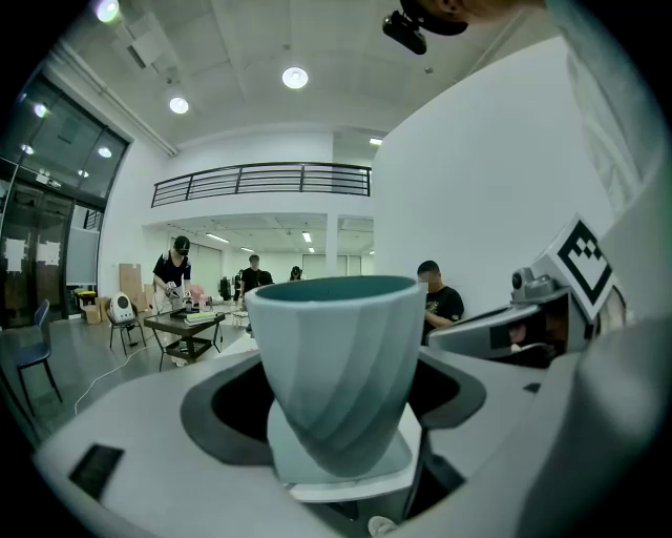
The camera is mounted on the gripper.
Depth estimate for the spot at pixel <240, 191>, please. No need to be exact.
It's 312cm away.

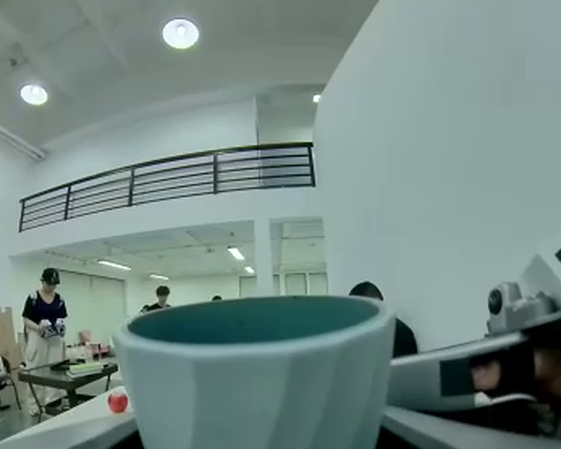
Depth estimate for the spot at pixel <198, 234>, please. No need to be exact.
It's 421cm away.

